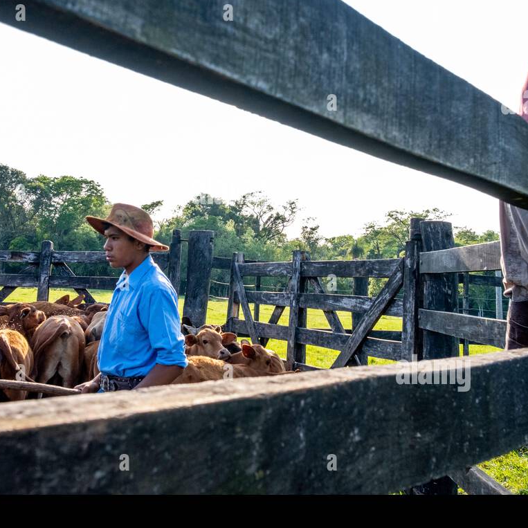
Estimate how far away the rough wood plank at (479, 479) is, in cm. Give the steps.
Opposite edges: (453, 477), (513, 492)
Physical size ≈ 35.0 cm
Size in the image = √((513 - 453)² + (492 - 477)²) = 62 px
Focal length ≈ 530 px
Distance = focal length × physical size / size in the image = 530 × 35.0 / 62 = 299.2 cm
